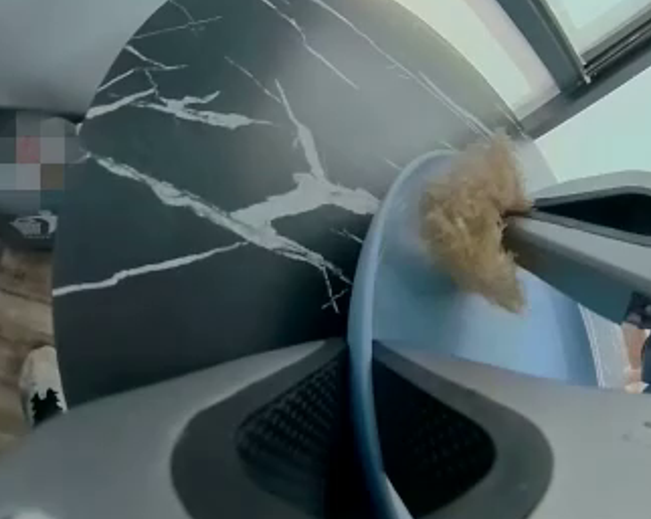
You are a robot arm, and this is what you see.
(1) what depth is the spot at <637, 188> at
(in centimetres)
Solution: Looks like 10.9 cm.
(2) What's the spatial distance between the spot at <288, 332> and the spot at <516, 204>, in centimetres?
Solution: The distance is about 12.1 cm.
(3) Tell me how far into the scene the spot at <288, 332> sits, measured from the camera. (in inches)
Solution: Looks like 4.5 in.
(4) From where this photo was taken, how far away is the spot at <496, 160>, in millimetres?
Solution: It's roughly 125 mm from the lens.
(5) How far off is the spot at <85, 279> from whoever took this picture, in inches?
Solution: It's about 3.2 in away.
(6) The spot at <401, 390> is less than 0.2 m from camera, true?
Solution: Yes.
